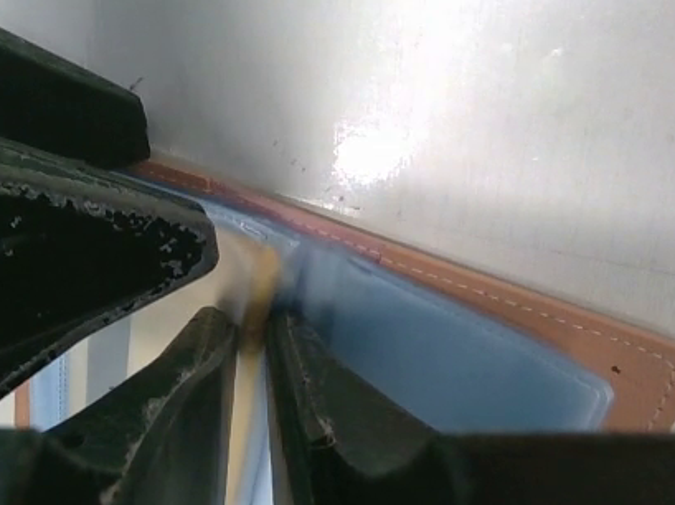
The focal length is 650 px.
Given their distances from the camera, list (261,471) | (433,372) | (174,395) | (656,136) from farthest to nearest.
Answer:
(261,471), (433,372), (656,136), (174,395)

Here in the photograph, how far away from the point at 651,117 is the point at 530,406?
0.058 m

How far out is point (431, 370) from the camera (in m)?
0.138

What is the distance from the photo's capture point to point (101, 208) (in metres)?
0.099

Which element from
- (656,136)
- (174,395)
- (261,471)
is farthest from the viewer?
(261,471)

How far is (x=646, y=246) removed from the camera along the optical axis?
120 mm

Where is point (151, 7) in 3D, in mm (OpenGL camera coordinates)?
(-39, 52, -133)

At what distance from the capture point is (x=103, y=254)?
0.104 meters

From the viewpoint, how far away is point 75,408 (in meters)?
0.180

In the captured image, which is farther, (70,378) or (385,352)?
(70,378)

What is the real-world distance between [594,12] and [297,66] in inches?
2.08

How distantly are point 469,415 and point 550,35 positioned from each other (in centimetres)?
7.5

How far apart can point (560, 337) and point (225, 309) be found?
2.80 inches

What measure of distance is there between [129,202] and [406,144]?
5.4 centimetres

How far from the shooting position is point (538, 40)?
0.113 m

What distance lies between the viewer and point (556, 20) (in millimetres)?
111

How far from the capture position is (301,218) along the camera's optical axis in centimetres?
13.7

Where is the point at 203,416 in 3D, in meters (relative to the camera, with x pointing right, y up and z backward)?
(-0.018, -0.023, -0.088)

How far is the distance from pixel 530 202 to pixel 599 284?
0.020 m

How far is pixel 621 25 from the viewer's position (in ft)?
0.357

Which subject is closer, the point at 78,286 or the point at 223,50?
the point at 78,286

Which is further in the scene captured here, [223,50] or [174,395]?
[223,50]

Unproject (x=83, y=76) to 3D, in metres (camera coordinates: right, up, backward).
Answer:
(-0.052, 0.036, -0.128)
